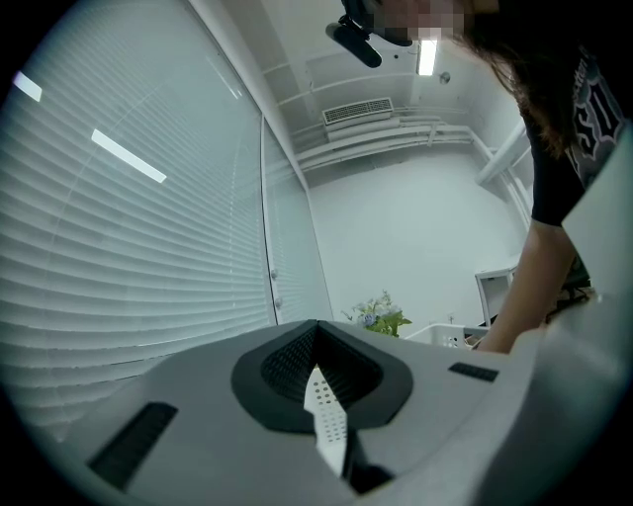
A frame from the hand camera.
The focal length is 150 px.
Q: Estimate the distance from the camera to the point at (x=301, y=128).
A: 1.74 m
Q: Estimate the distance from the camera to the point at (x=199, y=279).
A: 0.25 m
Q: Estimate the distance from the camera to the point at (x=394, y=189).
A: 1.82 m
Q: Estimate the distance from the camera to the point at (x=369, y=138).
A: 1.57 m
